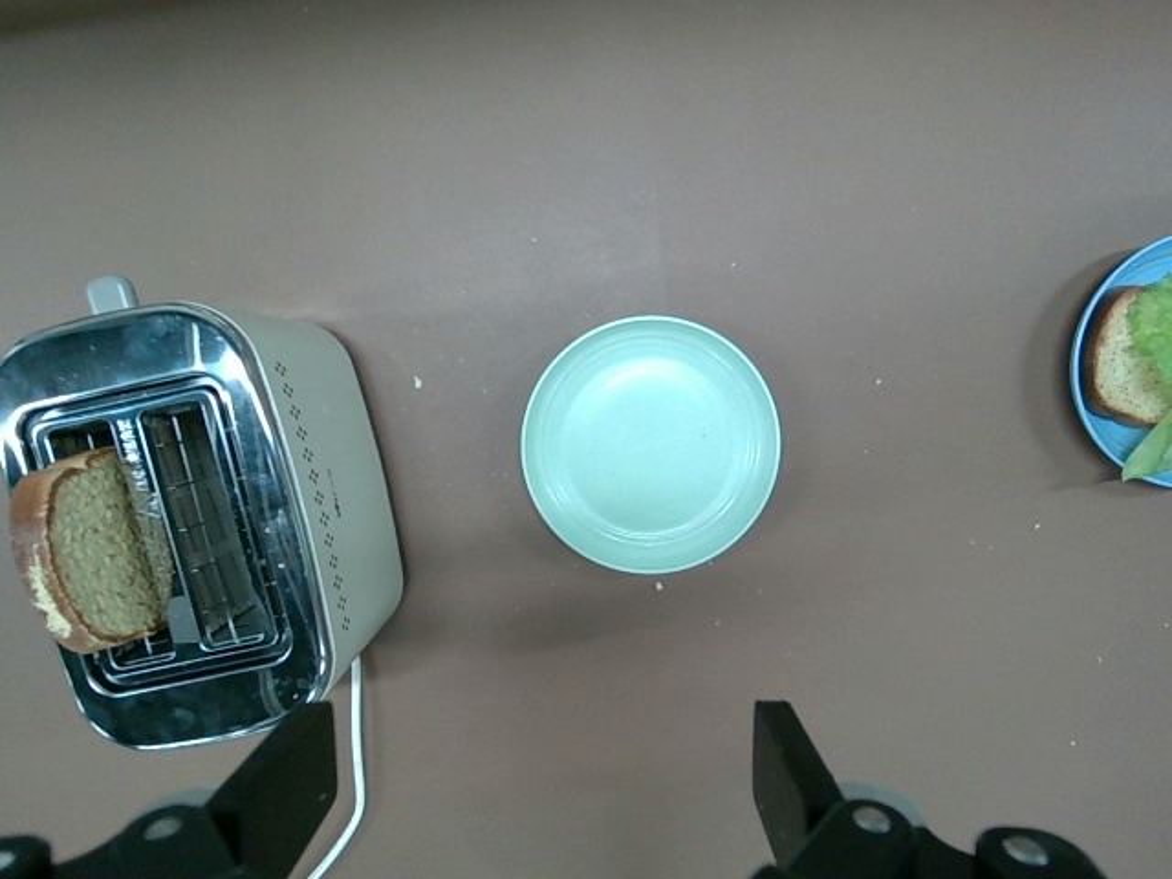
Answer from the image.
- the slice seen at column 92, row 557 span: 10 centimetres
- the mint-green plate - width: 20 centimetres
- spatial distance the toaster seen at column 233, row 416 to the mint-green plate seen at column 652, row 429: 30 centimetres
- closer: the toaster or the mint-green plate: The toaster
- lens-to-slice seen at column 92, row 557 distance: 37 centimetres
